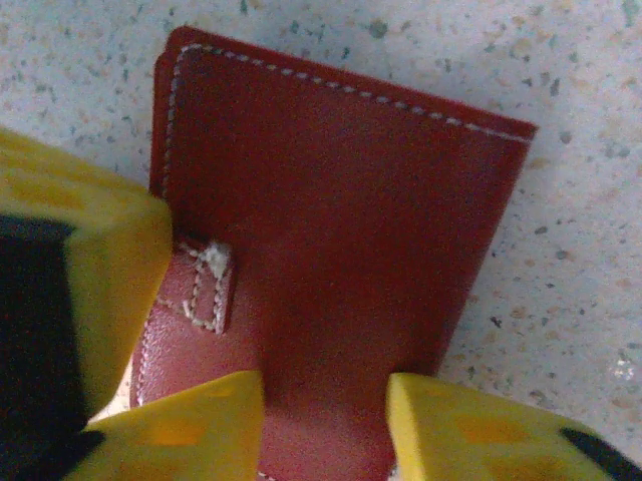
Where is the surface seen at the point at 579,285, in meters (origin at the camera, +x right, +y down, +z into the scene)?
(0.052, 0.008, 0.079)

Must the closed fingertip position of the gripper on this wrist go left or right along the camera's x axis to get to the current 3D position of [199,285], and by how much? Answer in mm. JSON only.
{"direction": "left", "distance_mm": 30}

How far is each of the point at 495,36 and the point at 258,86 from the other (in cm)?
4.5

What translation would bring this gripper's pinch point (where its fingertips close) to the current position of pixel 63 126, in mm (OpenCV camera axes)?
(-77, -69, 21)

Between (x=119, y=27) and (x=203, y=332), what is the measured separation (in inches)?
3.13

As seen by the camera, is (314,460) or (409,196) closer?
(409,196)

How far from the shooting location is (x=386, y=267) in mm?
78

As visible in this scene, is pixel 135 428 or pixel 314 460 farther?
pixel 314 460

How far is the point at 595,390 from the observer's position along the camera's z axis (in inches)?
3.32

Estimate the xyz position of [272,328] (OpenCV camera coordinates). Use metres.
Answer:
(-0.011, 0.019, 0.089)

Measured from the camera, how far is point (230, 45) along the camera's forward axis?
0.241 ft

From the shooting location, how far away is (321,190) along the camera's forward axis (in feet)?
0.249

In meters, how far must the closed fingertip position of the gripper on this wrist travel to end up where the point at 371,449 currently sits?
0.018

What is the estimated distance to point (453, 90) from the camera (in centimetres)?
7.7

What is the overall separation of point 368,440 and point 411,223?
2.12 inches

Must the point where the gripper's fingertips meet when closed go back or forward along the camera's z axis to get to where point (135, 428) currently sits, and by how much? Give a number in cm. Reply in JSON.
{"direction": "back", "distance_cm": 2.8}

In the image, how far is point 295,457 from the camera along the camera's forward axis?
99 mm

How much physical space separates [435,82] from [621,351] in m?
0.067

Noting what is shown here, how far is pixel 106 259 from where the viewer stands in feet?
0.181

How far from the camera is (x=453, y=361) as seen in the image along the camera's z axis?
93mm

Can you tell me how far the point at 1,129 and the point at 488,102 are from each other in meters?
0.098

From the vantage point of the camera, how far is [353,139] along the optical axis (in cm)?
7.1

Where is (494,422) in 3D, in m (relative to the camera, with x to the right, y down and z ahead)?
(0.031, 0.032, 0.070)

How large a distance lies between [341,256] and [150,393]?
6.9 cm
